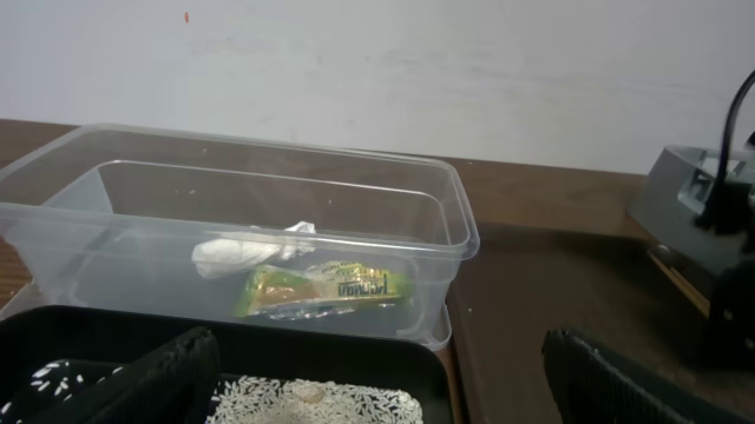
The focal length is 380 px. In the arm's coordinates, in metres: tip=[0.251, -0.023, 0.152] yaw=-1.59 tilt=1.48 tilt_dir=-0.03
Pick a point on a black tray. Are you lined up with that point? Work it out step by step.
Black tray: at (53, 333)
Going straight down, the gripper lands: below the picture
Error right in the picture ≈ -0.188 m
Error up in the picture ≈ 0.099 m
Picture right, in the arm's axes = (cos(yaw), sin(yaw)) = (cos(-1.59), sin(-1.59)) = (-0.019, -1.000)
Picture up, in the arm's axes = (-sin(yaw), cos(yaw)) = (1.000, -0.019)
Move = error right × picture right + error up × picture up = -0.188 × (-0.019, -1.000) + 0.099 × (1.000, -0.019) = (0.103, 0.186) m
Target = tip + move = (0.251, -0.023) + (0.103, 0.186) = (0.354, 0.163) m
Distance to move = √(0.103² + 0.186²) = 0.213 m
Lined up (within 0.02 m)? 0.213 ≥ 0.02, so no
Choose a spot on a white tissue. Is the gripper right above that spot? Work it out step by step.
White tissue: at (224, 257)
Going straight down, the gripper lands: below the picture
Error right in the picture ≈ -0.090 m
Error up in the picture ≈ 0.134 m
Picture right, in the arm's axes = (cos(yaw), sin(yaw)) = (cos(-1.59), sin(-1.59)) = (-0.019, -1.000)
Picture up, in the arm's axes = (-sin(yaw), cos(yaw)) = (1.000, -0.019)
Move = error right × picture right + error up × picture up = -0.090 × (-0.019, -1.000) + 0.134 × (1.000, -0.019) = (0.136, 0.087) m
Target = tip + move = (0.251, -0.023) + (0.136, 0.087) = (0.387, 0.064) m
Distance to move = √(0.136² + 0.087²) = 0.161 m
Lined up (within 0.02 m)? 0.161 ≥ 0.02, so no
